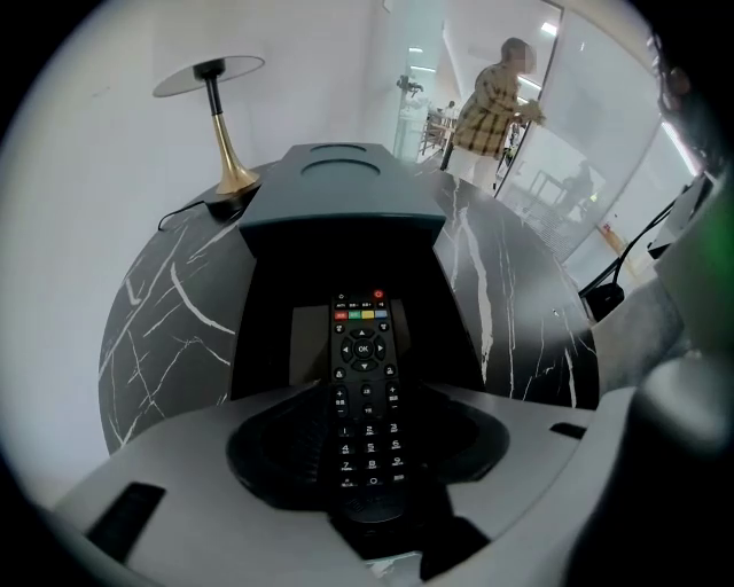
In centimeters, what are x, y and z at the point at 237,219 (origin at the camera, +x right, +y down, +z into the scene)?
(-19.1, -11.0, 20.8)

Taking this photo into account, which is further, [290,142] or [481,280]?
[290,142]

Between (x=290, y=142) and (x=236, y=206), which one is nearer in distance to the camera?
(x=236, y=206)

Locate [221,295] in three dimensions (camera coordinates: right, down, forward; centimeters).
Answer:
(-14.4, 0.1, 14.1)

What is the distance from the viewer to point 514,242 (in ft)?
0.776

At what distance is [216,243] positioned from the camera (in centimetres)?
17.9

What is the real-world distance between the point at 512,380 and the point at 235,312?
0.848ft

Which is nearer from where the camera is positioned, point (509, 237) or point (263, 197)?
point (263, 197)

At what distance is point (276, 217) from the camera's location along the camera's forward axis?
0.098m

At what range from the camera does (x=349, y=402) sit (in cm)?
9.3

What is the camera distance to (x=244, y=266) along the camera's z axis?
0.163 meters

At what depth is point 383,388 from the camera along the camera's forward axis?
9.7 centimetres

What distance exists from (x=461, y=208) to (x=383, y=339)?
29.7 centimetres

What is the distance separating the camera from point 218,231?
0.193 meters

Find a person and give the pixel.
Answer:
(499, 98)

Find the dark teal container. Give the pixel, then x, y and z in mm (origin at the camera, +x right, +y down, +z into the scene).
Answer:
(340,189), at (-23, -86, 128)

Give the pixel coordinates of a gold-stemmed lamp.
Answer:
(218,126)

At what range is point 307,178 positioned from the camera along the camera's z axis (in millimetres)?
141

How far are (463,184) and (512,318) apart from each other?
374 mm

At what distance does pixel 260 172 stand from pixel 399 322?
1.453 feet

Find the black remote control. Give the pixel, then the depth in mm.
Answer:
(365, 441), 82 mm
